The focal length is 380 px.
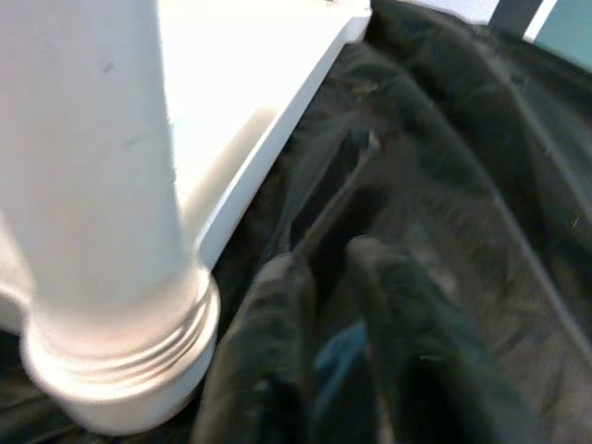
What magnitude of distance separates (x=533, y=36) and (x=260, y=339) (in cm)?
73.0

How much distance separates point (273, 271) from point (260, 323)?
2.0 centimetres

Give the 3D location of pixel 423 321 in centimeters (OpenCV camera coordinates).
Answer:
(2.1, 1.7, 6.2)

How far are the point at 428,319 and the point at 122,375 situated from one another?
3.12 inches

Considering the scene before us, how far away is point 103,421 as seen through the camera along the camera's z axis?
102mm

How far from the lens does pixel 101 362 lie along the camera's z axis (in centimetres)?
9.7

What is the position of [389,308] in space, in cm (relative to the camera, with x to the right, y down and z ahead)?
(1.6, 1.5, 6.5)

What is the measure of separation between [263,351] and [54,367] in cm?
7.3

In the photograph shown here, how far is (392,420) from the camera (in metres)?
0.063

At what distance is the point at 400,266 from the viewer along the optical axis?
7.5 cm

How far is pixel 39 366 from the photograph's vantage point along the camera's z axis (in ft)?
0.330

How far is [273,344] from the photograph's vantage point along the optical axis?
6.1 centimetres

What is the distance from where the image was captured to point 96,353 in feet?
0.318

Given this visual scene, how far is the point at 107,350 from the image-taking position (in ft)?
0.318

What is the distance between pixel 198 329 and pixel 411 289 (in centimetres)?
6.3

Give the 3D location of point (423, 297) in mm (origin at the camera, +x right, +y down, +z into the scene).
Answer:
(23, 14, 67)

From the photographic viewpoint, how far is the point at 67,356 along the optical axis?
98mm
